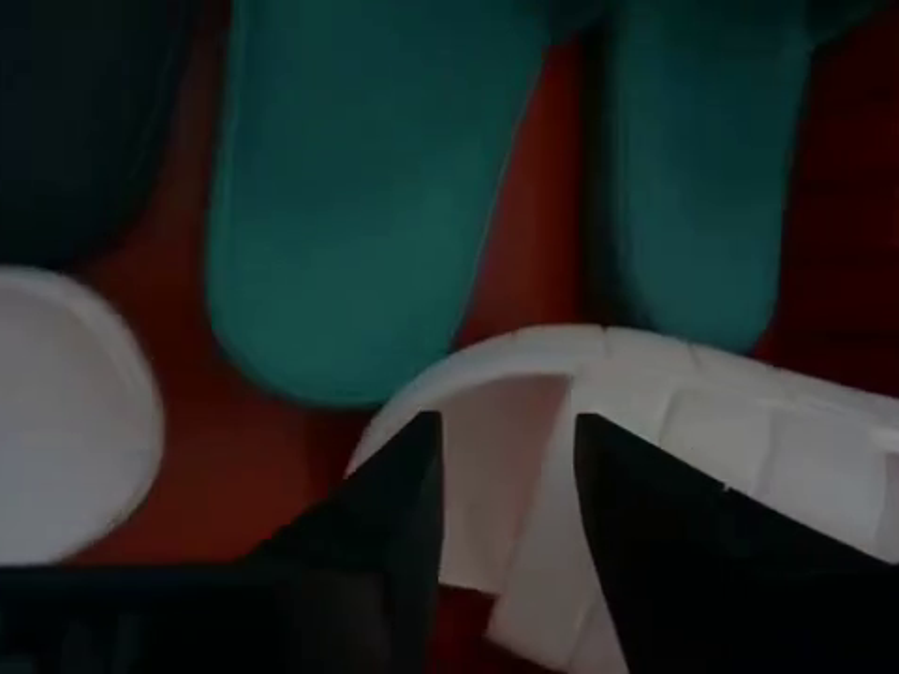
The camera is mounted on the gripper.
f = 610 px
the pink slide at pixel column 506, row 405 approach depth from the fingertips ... 3.2 cm
